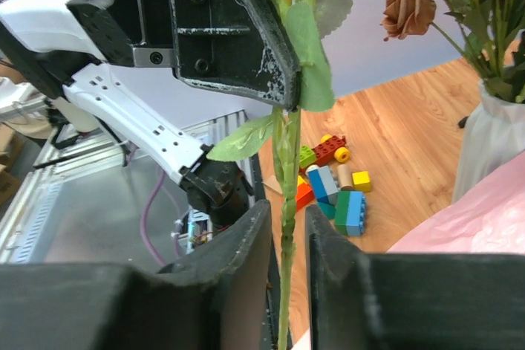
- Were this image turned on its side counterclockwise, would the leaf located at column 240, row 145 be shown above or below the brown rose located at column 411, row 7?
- Below.
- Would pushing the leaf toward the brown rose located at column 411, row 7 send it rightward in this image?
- Yes.
